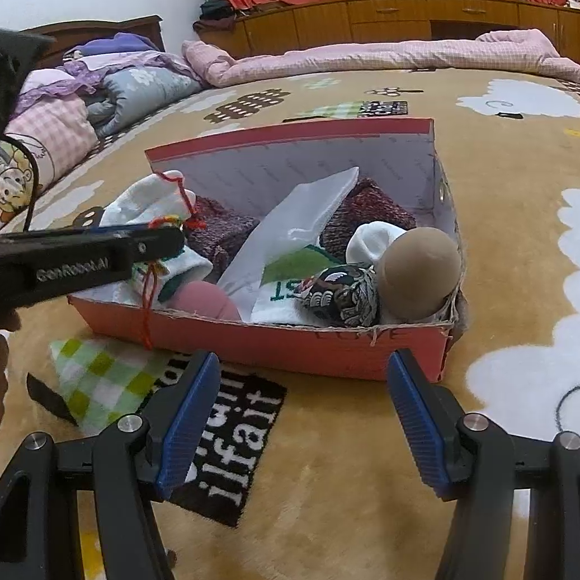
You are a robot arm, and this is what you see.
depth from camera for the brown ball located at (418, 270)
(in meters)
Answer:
0.146 meters
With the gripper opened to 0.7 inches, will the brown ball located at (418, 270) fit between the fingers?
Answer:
no
